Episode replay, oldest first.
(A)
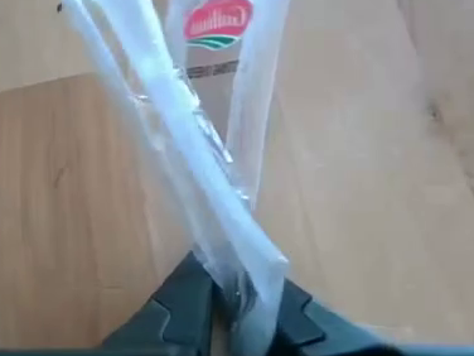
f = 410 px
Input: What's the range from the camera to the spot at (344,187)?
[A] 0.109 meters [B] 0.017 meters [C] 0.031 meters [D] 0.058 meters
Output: A
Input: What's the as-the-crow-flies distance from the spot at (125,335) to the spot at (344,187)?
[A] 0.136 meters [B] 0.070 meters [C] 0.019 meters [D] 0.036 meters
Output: B
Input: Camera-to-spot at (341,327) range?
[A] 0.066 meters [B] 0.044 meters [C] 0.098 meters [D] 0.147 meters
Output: A
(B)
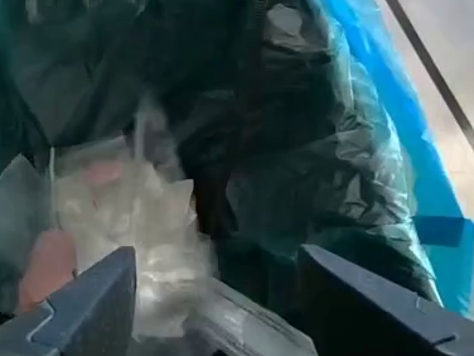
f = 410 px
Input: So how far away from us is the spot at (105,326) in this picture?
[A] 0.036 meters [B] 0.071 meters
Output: B
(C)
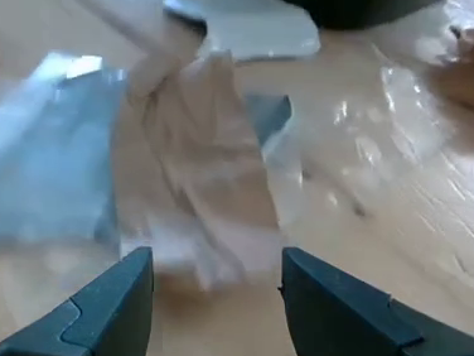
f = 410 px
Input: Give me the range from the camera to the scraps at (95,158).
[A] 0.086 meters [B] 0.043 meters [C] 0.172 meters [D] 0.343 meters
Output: C
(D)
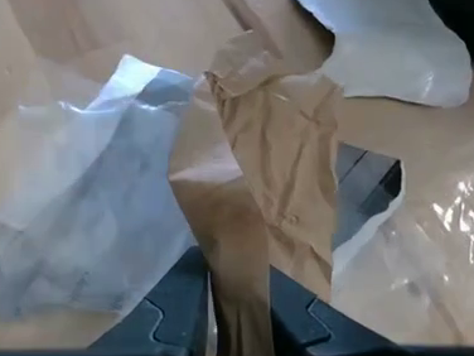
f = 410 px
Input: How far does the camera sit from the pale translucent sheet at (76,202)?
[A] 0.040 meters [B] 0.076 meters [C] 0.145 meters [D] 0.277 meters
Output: C
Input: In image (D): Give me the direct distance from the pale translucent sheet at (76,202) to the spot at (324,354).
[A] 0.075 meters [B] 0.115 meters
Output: B
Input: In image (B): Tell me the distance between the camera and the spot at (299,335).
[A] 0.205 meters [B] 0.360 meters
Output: A
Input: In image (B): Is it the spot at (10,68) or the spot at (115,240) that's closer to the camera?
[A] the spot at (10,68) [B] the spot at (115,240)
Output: A
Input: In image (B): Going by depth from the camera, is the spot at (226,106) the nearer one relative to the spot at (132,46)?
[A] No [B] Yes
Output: A
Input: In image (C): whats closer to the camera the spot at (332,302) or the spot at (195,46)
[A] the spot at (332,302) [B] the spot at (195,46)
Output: A
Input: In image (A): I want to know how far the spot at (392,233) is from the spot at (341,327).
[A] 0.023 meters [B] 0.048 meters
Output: B
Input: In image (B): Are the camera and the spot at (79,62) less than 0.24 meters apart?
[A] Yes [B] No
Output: A
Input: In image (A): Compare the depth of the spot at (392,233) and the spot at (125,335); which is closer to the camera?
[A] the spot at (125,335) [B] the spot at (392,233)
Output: A
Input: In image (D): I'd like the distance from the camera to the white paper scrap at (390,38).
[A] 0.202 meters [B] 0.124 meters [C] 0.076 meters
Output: A
